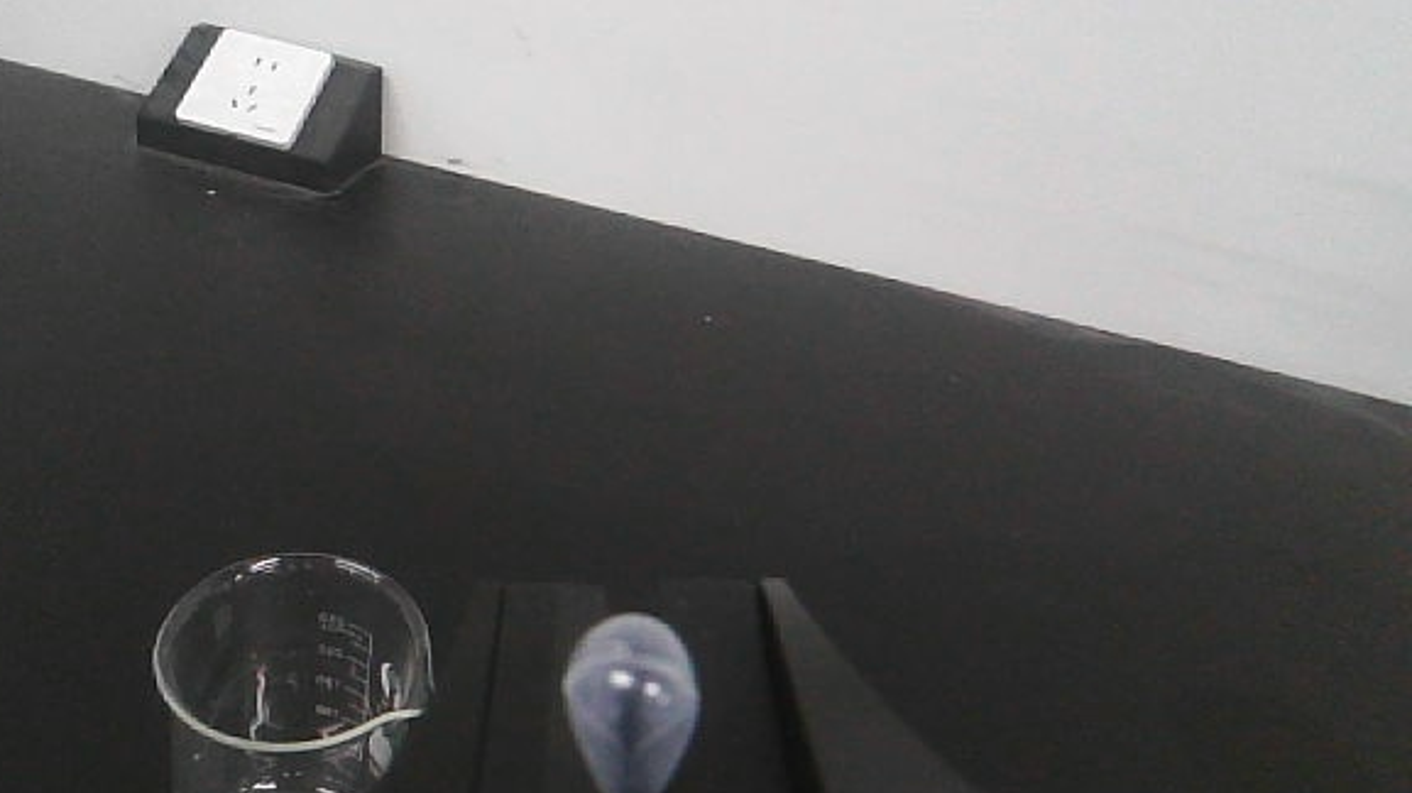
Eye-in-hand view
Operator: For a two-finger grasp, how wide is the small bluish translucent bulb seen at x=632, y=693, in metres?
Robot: I'd put it at 0.010 m.
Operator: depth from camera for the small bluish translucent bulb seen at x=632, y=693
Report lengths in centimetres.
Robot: Depth: 9.5 cm.
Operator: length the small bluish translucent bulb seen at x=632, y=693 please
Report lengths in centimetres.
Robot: close to 1.5 cm
